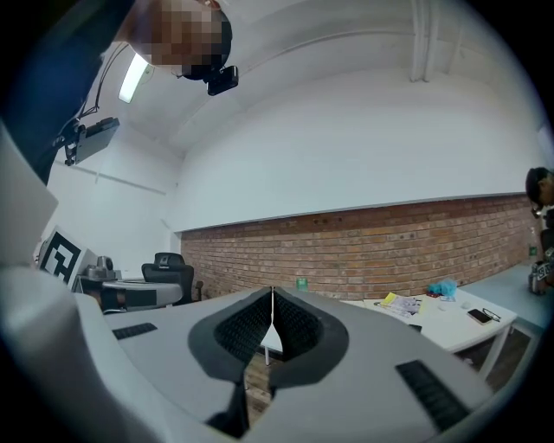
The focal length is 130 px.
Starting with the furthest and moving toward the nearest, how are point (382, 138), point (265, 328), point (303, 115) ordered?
point (303, 115)
point (382, 138)
point (265, 328)

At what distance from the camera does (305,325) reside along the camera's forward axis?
0.061 metres

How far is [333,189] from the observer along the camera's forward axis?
2.840 feet

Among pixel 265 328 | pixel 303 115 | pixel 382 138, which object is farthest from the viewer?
pixel 303 115

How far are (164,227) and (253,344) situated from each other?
8.847ft

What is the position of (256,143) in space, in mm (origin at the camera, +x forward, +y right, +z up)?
(1295, -190, 907)

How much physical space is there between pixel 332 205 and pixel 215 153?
1.771 meters

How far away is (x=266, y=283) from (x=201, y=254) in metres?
1.138

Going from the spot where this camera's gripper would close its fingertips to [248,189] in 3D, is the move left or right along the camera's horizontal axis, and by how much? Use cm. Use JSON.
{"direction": "left", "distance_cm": 23.9}

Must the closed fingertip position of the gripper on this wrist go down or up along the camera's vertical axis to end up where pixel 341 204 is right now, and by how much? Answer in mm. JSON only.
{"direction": "up", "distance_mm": 195}

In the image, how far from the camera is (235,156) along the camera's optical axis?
1.434 meters

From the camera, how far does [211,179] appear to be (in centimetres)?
160.3

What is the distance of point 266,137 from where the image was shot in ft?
4.076

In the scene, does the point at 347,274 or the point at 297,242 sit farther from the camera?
the point at 297,242

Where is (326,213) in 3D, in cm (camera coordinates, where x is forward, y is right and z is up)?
(100.5, 42.5, 9.7)

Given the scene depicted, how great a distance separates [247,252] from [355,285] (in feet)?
3.384

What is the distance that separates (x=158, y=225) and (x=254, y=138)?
2.104 metres

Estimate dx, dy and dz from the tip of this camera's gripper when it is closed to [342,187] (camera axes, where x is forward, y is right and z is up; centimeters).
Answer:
(73.1, 48.8, 32.1)

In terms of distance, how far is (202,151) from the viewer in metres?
1.897

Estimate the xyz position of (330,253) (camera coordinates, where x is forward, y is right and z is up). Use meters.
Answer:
(0.951, 0.435, -0.214)

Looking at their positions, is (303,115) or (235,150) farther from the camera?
(235,150)

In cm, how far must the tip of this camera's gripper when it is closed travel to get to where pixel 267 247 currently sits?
112.7

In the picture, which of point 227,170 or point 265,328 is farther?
point 227,170

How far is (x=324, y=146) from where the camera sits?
3.060 feet

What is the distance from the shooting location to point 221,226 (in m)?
1.573

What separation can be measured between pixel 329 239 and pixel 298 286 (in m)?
0.464

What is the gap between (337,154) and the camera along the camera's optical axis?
877 mm
